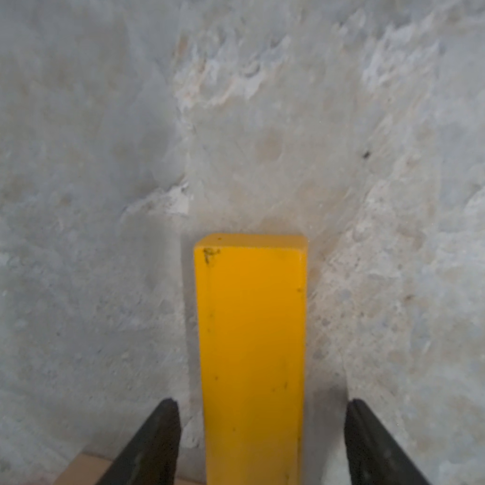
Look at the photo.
tcp to the tan block @ (86, 469) along the approach axis, how far
Give it in centimeters. Just the number.
=> 0.6
Figure out whether the tan block @ (86, 469) lies left or right of the hand.
=> left
I'm trying to aim at the yellow block @ (249, 269) — tell me the sideways and up/down shift. Give it in centimeters. Just the number. Count right and down as positive.
=> [-0.4, -4.4]
In the image seen by the wrist camera, must the arm shift upward or downward to aim at the tan block @ (86, 469)?
=> down
